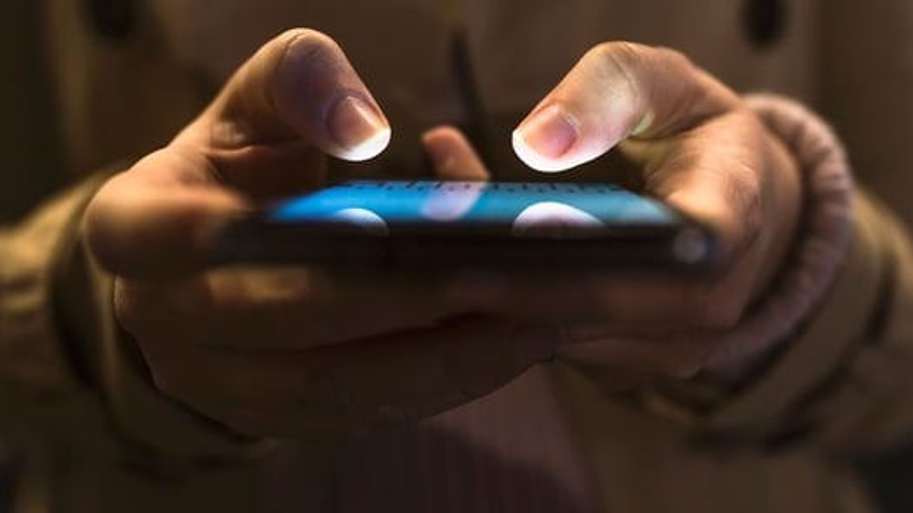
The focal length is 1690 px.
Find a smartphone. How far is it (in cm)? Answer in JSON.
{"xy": [475, 232], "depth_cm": 26.4}
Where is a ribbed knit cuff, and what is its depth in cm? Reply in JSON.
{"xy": [809, 240], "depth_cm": 37.3}
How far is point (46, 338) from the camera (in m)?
0.410
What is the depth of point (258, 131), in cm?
30.5
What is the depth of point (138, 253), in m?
0.290
